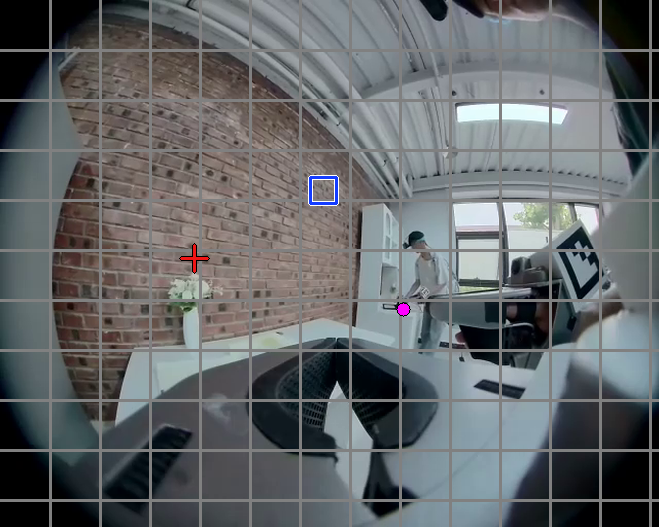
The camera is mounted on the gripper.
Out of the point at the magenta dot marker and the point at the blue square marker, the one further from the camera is the point at the magenta dot marker.
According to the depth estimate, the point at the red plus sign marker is 55.7 cm from the camera.
